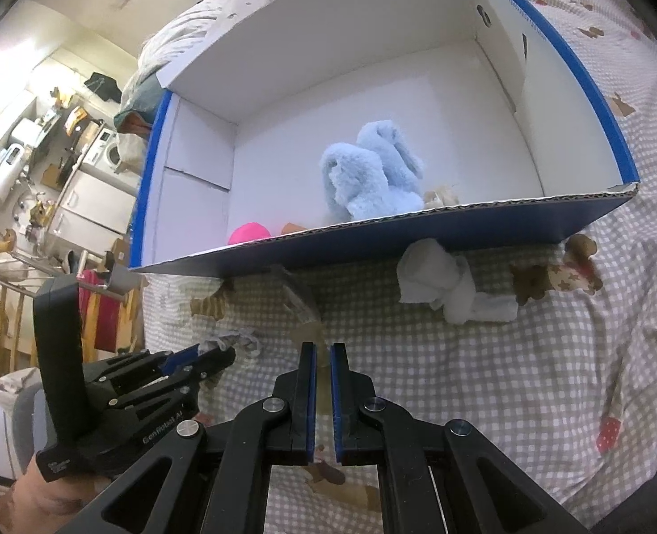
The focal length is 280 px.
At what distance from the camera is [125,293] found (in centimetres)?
143.8

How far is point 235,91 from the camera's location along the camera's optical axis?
27.1 cm

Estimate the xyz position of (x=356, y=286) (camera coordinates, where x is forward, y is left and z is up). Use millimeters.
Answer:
(210, -22, -14)

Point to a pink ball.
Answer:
[250,234]

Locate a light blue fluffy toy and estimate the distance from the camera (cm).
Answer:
[370, 173], 12.7 cm

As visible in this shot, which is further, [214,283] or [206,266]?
[214,283]

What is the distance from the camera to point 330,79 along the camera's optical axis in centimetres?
26.4

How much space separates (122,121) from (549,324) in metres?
0.728

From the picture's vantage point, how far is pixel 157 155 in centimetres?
23.1

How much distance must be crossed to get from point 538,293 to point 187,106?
0.393 metres

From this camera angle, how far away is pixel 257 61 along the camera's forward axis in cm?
22.9

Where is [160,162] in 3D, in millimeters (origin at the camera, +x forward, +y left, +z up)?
(235, 175, 113)

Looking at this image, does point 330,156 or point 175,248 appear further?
point 175,248

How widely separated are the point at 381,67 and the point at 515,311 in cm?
26.1

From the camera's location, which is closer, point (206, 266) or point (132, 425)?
point (132, 425)

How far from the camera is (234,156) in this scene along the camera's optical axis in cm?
33.2

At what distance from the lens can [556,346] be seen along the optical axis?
4.29 inches

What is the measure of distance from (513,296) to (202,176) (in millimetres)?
322

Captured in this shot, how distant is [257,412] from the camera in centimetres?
7.0
